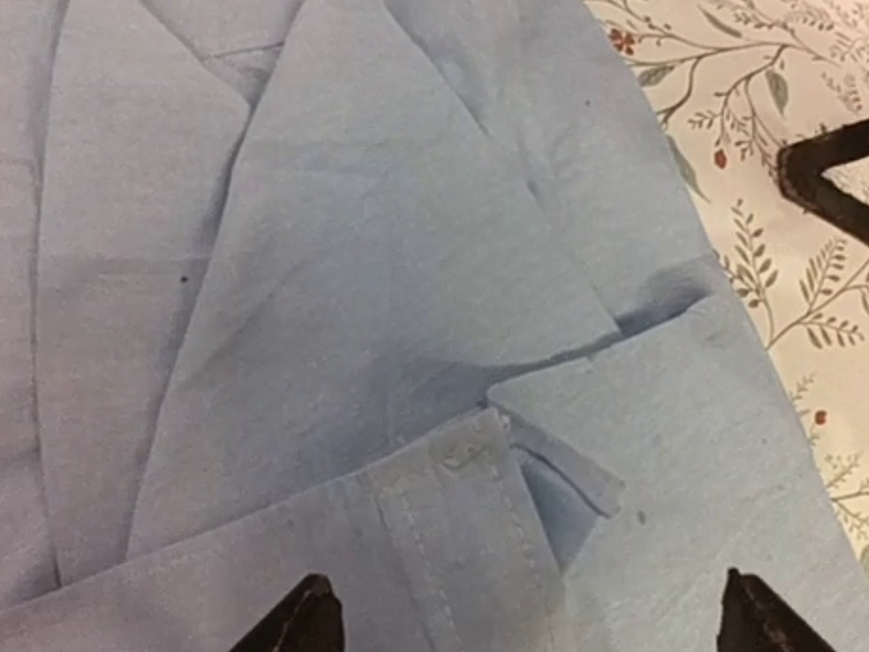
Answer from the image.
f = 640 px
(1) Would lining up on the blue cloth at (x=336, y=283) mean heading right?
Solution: no
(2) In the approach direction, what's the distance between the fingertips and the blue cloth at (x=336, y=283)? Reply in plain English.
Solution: For the fingertips to be even with the blue cloth at (x=336, y=283), the arm must advance 3.4 in.
